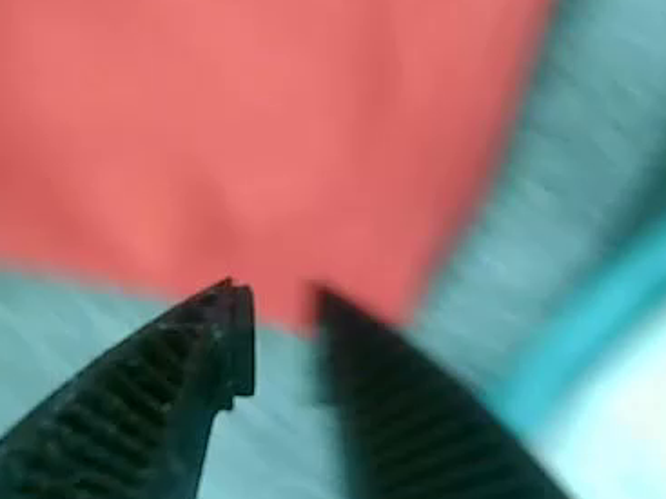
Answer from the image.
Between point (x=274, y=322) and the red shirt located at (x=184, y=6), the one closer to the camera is the red shirt located at (x=184, y=6).
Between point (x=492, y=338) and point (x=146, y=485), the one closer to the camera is point (x=146, y=485).
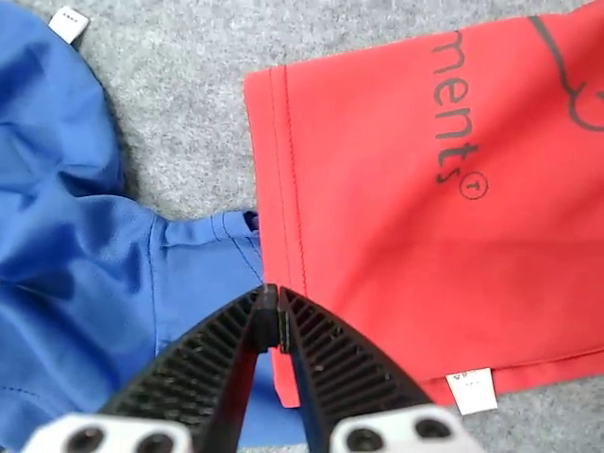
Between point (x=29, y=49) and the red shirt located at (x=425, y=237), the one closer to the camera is the red shirt located at (x=425, y=237).
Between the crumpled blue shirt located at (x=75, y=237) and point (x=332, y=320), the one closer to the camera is point (x=332, y=320).
